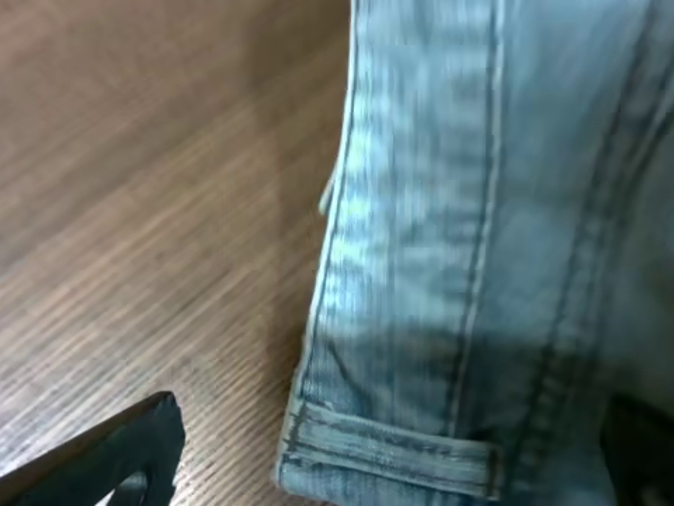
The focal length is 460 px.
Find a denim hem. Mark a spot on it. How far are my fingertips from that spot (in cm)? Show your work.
Where the fingertips would meet: at (391, 415), depth ≈ 9.5 cm
Denim hem: at (444, 464), depth ≈ 12.0 cm
Forward = object depth - fingertip depth = 12.0 - 9.5 = 2.5 cm
Right of the fingertips ≈ 1.4 cm
Down from the fingertips ≈ 2.2 cm
Straight-line distance = √(forward² + right² + down²) = √(2.5² + 1.4² + 2.2²) = 3.6 cm
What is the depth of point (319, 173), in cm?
13.7
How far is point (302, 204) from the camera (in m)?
0.136
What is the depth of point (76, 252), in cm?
12.7
